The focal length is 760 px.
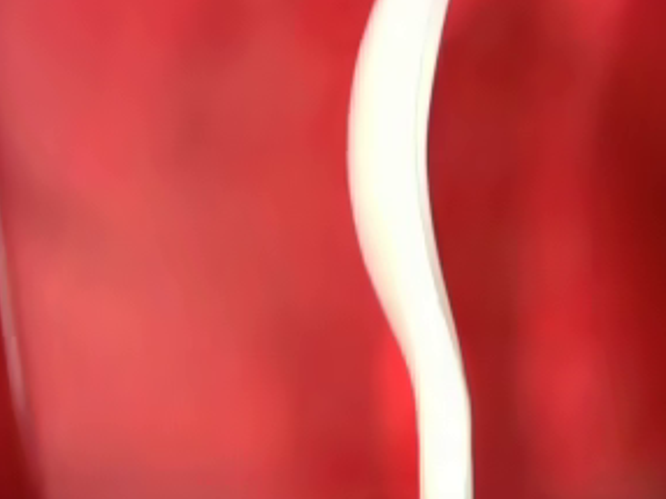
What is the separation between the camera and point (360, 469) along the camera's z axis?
10.5cm

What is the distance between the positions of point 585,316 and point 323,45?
52mm

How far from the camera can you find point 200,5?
0.343 ft

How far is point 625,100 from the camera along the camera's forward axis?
100 millimetres

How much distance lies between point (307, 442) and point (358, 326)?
0.71 inches

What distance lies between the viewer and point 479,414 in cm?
10.4

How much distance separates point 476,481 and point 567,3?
0.067m

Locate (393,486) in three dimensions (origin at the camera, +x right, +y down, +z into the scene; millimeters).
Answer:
(9, 34, 105)

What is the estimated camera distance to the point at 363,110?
0.103 m

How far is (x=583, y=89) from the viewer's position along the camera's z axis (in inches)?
3.94

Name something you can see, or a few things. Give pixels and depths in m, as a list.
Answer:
- flat red plastic serving tray (145,358): 0.107 m
- thin white plastic spoon (400,196): 0.101 m

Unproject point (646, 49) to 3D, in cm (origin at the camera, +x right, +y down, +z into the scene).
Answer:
(4.3, -2.7, 10.0)

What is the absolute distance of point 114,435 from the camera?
10.7 centimetres

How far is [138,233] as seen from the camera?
0.348 ft

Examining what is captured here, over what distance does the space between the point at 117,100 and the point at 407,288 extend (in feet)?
0.149
